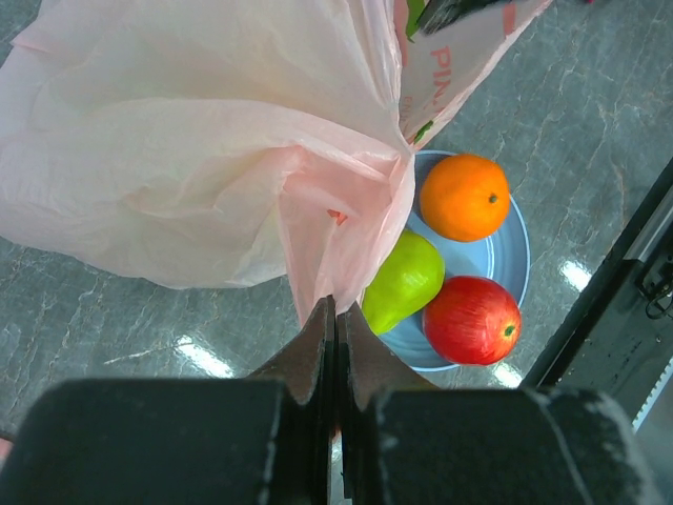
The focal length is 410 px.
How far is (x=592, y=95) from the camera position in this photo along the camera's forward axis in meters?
0.452

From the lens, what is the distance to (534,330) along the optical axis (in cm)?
43.5

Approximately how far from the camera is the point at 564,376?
44.5cm

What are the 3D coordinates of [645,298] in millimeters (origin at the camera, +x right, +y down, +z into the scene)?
(350, 51, 470)

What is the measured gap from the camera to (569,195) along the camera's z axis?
0.445 m

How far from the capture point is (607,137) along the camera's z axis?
0.458 metres

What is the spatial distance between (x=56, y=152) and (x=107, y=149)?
0.133ft

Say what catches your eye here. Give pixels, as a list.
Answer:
- plastic bag (189, 137)

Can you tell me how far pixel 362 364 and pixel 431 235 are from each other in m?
0.322

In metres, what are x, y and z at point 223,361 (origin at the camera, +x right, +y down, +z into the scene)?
(-0.101, 0.091, 0.350)

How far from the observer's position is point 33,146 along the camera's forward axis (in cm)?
25.5

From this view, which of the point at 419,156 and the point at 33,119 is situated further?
the point at 419,156

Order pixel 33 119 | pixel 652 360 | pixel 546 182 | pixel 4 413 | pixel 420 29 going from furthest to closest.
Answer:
pixel 652 360, pixel 546 182, pixel 4 413, pixel 33 119, pixel 420 29

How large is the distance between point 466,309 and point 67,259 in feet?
1.037

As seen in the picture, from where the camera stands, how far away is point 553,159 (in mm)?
439

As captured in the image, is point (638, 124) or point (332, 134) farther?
point (638, 124)

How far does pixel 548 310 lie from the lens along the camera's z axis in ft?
1.442

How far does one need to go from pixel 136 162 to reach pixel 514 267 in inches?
13.39
